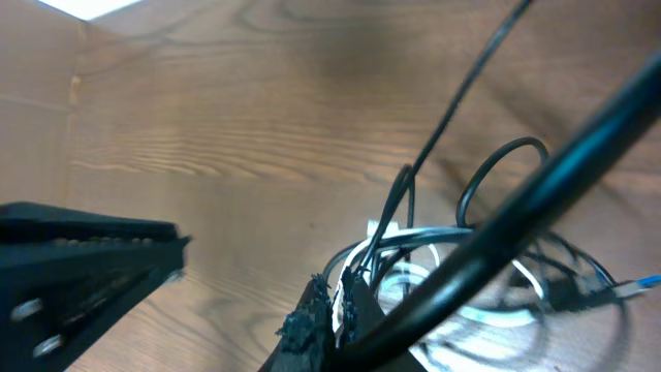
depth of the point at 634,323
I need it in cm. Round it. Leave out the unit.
28
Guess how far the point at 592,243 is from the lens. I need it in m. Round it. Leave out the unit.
0.29
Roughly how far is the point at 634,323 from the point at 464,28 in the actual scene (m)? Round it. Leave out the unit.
0.31
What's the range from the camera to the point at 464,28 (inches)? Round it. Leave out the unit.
14
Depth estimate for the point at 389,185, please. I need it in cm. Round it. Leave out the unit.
39
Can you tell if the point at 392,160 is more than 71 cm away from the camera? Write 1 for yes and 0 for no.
0
